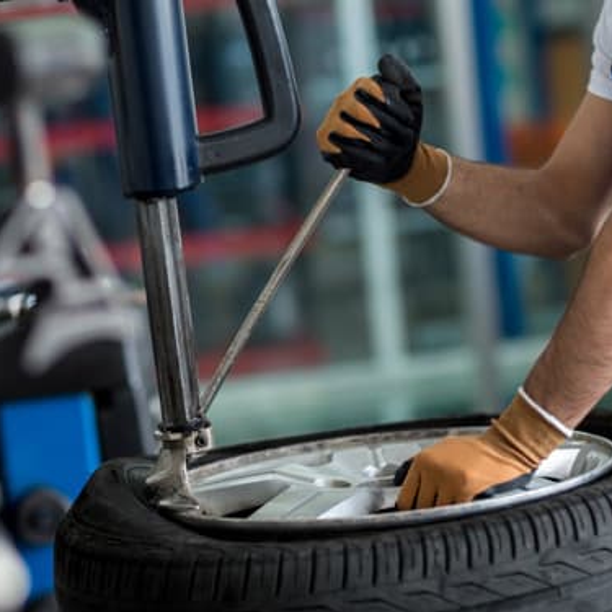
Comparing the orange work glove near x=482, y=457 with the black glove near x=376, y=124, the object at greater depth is the black glove.
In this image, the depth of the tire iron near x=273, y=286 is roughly 2.22m.
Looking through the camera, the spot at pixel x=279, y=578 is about 1.87m away.
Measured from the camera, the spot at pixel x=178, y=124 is 1.96m away.
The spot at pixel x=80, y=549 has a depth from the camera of 2.00m.
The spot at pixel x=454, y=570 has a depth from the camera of 1.87m.
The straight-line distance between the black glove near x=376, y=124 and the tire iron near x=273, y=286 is 0.35m.
